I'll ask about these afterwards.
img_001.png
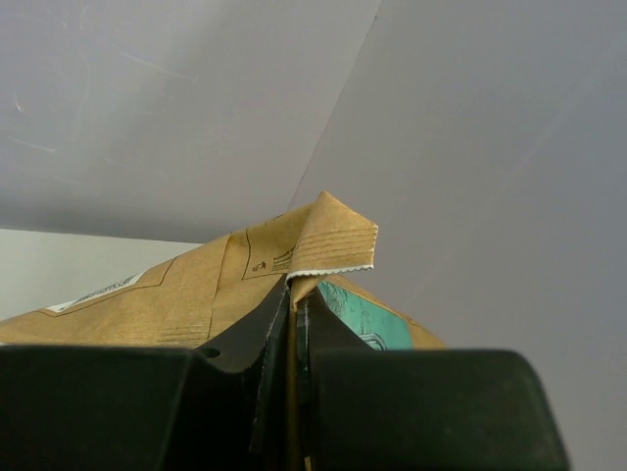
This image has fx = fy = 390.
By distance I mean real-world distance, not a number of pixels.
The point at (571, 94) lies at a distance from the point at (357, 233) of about 15 inches.
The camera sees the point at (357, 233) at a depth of 4 inches.
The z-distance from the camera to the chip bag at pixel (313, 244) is 4 inches.
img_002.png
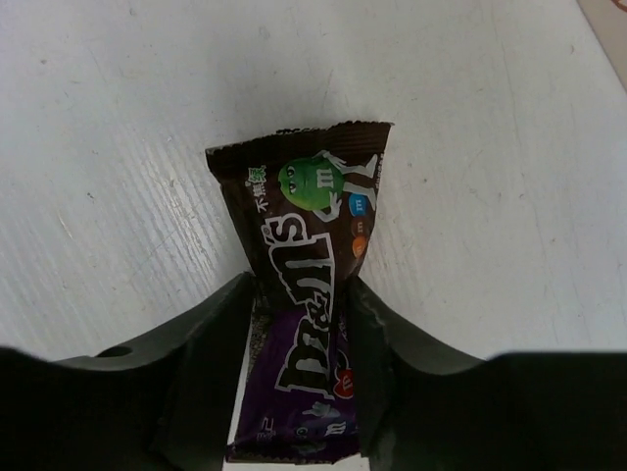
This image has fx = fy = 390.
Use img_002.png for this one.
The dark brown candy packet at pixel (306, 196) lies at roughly 5 inches from the camera.
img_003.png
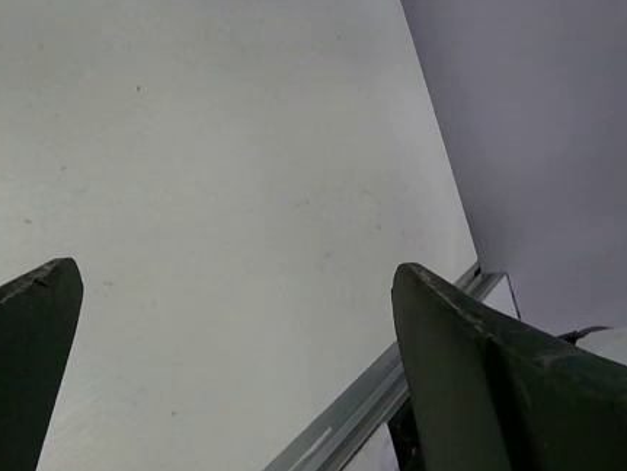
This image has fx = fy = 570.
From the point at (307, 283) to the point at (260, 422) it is 5 inches.
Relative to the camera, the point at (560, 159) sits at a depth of 29 inches.
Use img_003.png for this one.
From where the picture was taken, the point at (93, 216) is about 12 inches away.
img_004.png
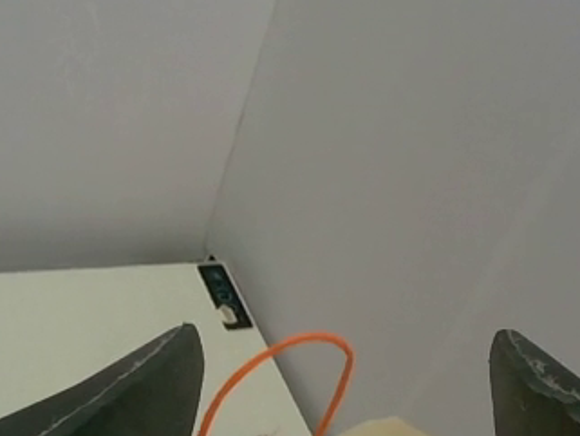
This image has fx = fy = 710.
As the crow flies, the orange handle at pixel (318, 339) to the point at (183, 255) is 11 inches.
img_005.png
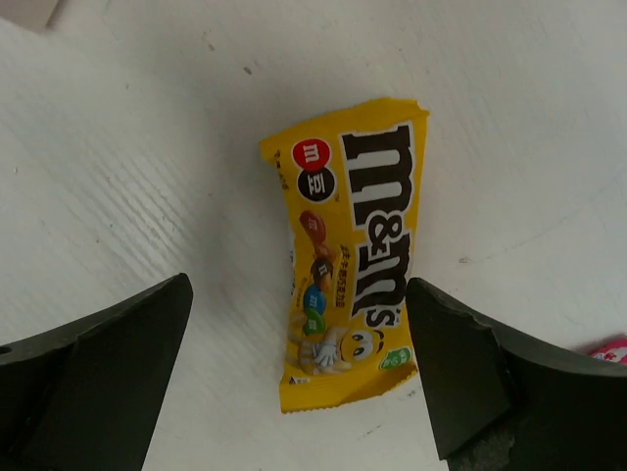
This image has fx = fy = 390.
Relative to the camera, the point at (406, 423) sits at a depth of 8 inches.
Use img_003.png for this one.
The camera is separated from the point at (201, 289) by 14 inches.
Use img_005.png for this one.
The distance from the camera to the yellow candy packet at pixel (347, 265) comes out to 6 inches.
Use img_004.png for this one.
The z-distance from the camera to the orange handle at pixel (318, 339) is 28 inches.
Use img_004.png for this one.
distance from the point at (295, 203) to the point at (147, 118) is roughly 7 inches
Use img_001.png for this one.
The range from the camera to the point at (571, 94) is 15 inches.
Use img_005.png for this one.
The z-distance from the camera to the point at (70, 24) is 5 inches.
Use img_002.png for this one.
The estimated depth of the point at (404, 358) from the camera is 3 inches.
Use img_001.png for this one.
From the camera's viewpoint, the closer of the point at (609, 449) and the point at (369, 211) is the point at (609, 449).
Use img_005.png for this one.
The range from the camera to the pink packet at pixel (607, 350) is 8 inches.
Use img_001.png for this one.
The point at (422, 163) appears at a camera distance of 21 inches.
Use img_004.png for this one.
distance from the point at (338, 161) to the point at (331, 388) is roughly 9 inches
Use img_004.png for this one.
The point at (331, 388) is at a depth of 27 inches.
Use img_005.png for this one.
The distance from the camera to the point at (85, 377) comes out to 3 inches.
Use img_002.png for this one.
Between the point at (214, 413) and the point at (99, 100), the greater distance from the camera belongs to the point at (99, 100).
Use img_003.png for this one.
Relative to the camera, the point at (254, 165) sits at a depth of 17 inches.
